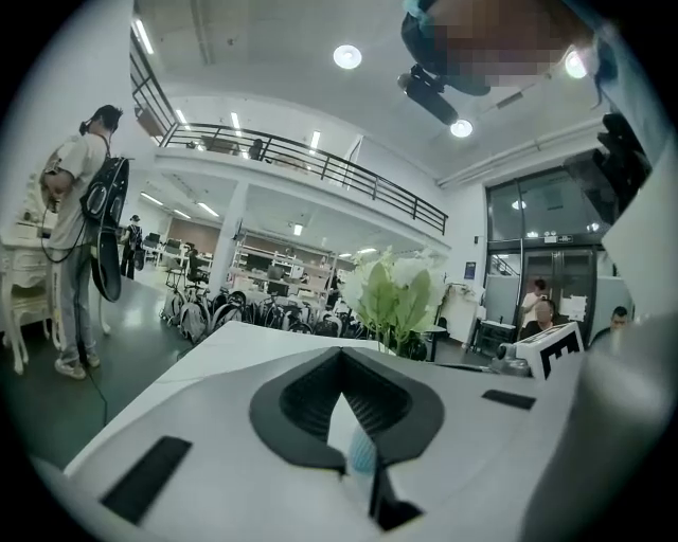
(1) Looking at this photo, what's the depth of point (289, 140)? (in feet) Return JSON.
Solution: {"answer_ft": 9.1}
(2) Looking at this photo, what's the depth of point (306, 205)? (in feet) Return JSON.
Solution: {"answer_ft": 10.5}
(3) Looking at this photo, what's the depth of point (257, 201)? (in feet) Return JSON.
Solution: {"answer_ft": 11.1}
(4) Looking at this photo, what's the depth of point (456, 311)? (in feet) Return JSON.
Solution: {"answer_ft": 11.3}
(5) Looking at this photo, what's the depth of point (399, 148)? (in feet) Return JSON.
Solution: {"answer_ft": 11.7}
(6) Looking at this photo, what's the depth of point (259, 195)? (in feet) Return JSON.
Solution: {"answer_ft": 9.8}
